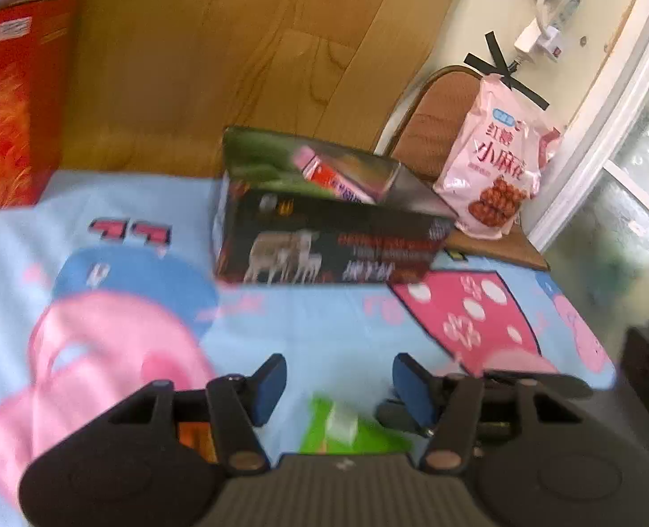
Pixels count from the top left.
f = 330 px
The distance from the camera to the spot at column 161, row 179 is 13 inches.
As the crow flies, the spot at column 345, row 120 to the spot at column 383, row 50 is 4 inches.
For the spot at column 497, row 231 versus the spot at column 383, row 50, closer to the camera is the spot at column 383, row 50.
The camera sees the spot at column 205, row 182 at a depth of 14 inches.
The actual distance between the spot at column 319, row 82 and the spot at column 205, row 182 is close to 7 inches.
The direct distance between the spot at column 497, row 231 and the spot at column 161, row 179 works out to 20 inches.
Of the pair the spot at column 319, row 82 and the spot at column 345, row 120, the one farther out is the spot at column 345, row 120.
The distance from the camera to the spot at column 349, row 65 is 14 inches.
